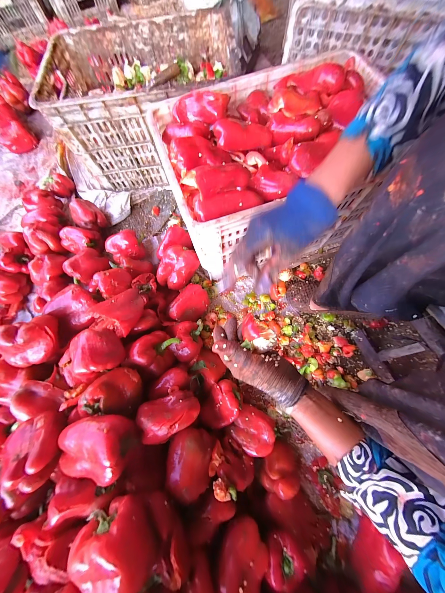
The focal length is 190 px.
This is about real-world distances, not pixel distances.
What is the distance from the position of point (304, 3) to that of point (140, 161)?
0.536 meters

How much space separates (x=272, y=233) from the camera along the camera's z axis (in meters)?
0.224

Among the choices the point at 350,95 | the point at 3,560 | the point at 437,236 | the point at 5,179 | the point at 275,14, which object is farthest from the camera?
the point at 275,14

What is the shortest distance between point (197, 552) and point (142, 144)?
3.117ft

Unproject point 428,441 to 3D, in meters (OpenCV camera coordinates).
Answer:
(0.142, 0.100, 0.133)

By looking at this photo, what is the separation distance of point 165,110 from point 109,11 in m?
1.567

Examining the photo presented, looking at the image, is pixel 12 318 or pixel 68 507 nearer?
pixel 68 507

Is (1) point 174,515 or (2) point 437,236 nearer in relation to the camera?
(2) point 437,236

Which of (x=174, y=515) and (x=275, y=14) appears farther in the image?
(x=275, y=14)

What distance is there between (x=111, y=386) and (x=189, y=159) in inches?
17.46

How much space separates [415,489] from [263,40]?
1.806 m

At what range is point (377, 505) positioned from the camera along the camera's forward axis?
0.200m

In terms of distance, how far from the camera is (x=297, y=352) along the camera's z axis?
523 millimetres

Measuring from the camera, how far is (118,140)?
570 millimetres

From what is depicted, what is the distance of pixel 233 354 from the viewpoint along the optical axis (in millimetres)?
286

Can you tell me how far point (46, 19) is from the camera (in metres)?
1.101

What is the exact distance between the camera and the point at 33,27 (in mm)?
1065

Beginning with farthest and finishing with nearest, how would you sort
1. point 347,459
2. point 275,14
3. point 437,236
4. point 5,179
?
point 275,14 → point 5,179 → point 347,459 → point 437,236

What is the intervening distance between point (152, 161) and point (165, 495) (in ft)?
2.827

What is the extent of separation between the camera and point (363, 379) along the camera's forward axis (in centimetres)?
49.4

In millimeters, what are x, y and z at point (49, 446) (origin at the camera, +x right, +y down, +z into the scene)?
(-289, 252, 321)

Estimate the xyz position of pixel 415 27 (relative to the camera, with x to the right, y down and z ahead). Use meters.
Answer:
(0.404, -0.563, 0.402)

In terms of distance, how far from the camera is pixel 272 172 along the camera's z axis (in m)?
0.360
